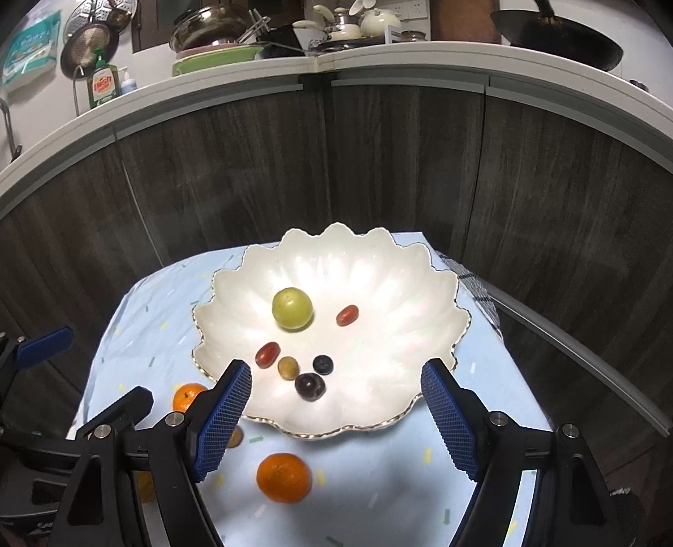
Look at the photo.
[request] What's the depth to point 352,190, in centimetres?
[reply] 62.3 centimetres
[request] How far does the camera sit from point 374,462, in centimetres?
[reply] 20.0 centimetres
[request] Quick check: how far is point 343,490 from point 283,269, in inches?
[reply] 11.0 inches
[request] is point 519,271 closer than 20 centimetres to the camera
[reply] no
